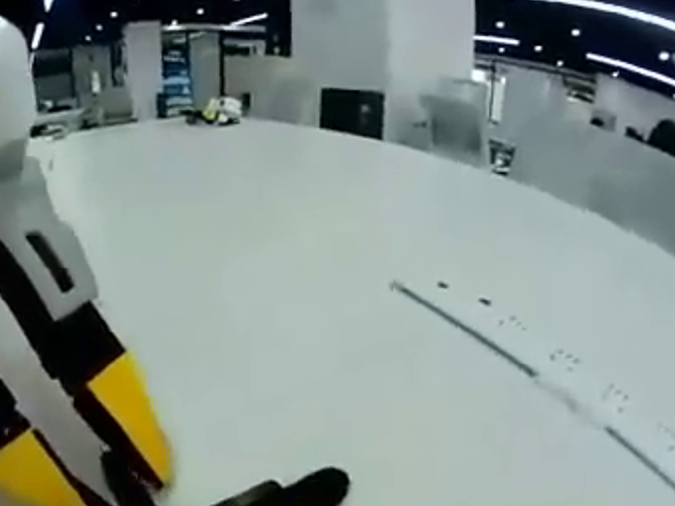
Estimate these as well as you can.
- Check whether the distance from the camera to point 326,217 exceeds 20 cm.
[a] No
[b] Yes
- [b] Yes
